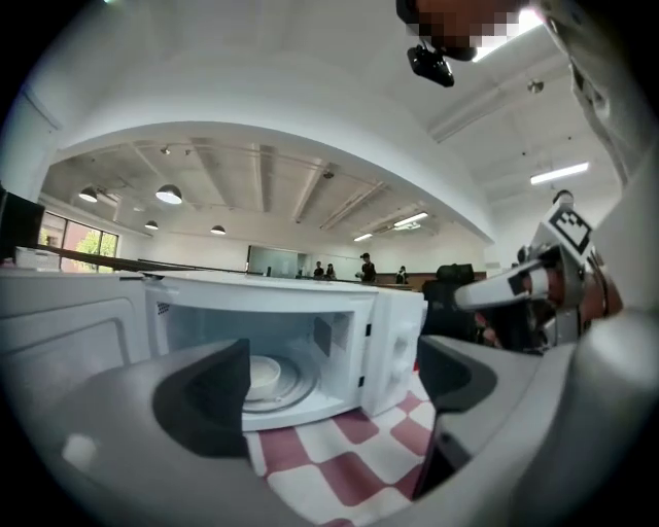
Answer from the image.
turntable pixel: (302, 383)
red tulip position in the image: Not in view.
